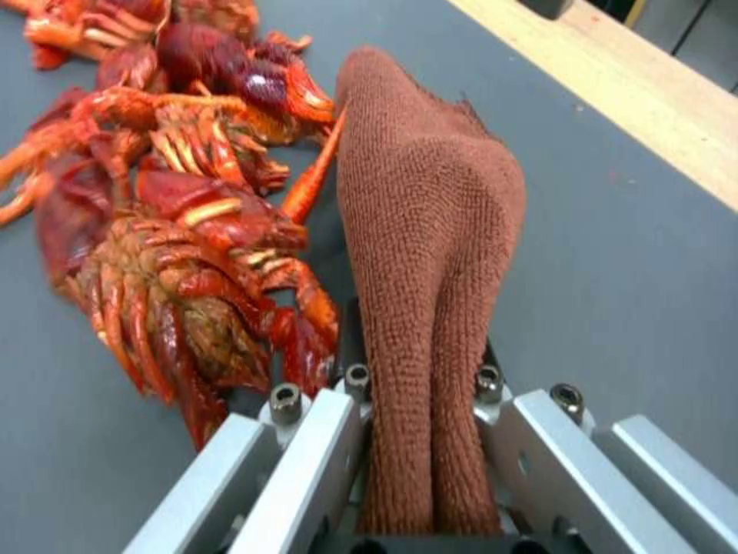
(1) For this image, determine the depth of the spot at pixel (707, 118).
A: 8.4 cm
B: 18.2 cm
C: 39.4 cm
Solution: C: 39.4 cm
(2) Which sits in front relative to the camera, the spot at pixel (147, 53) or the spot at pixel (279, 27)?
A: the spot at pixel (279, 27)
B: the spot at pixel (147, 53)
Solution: B: the spot at pixel (147, 53)
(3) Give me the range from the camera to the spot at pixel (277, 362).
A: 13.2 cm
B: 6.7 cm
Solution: A: 13.2 cm
